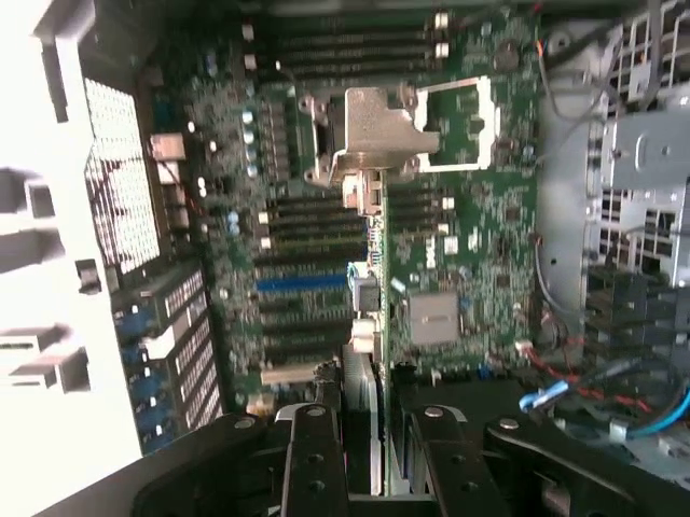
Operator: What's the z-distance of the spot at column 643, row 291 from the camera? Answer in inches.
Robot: 11.9 in
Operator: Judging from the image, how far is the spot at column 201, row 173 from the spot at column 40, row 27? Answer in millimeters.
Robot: 157 mm
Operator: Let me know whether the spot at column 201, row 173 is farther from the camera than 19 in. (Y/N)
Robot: N
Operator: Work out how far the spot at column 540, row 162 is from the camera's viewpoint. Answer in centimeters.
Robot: 33.9 cm
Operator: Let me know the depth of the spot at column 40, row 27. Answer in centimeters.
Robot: 18.8 cm
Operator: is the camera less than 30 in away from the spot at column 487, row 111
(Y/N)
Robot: Y
